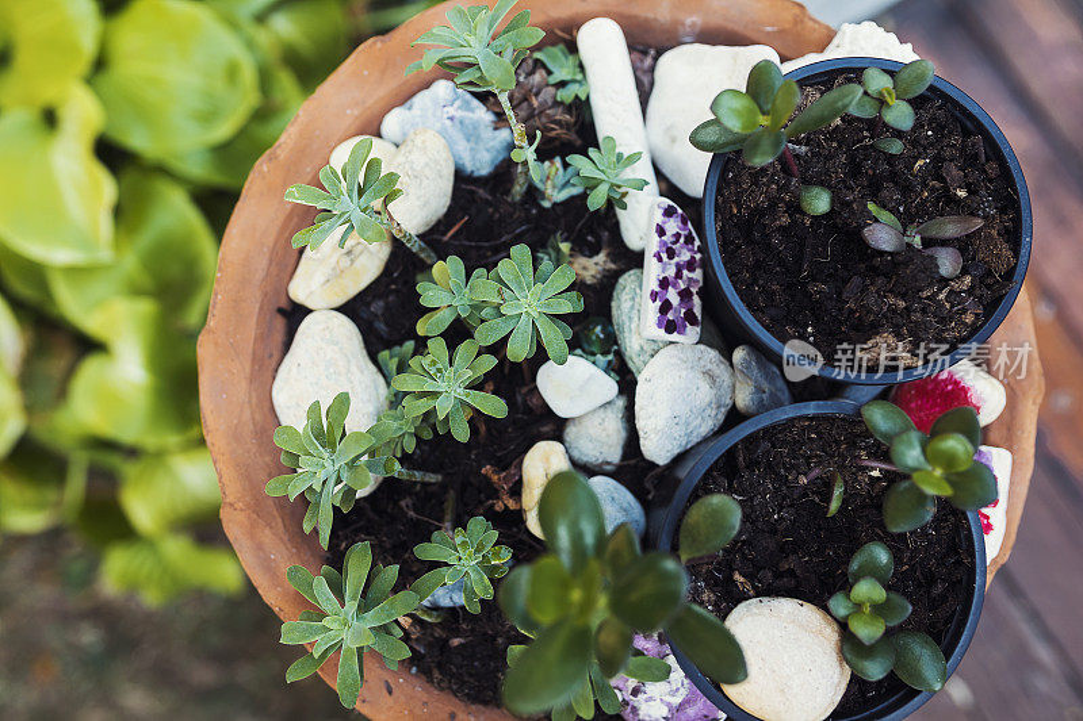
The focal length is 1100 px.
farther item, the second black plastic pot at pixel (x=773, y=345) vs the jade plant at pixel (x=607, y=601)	The second black plastic pot
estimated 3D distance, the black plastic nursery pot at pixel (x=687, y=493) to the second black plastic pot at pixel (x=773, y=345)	2 inches
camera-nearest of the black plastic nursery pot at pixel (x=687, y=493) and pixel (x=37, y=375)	The black plastic nursery pot at pixel (x=687, y=493)
